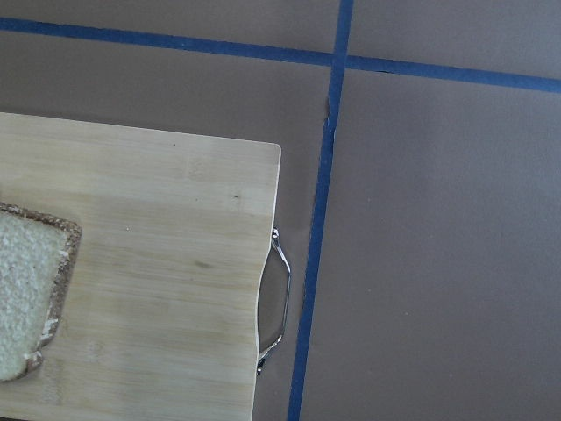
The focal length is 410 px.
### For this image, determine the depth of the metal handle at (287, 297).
0.33 metres.

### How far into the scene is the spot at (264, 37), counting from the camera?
0.32 metres.

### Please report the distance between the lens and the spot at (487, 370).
0.33 metres.

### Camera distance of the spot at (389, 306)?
0.33 metres.

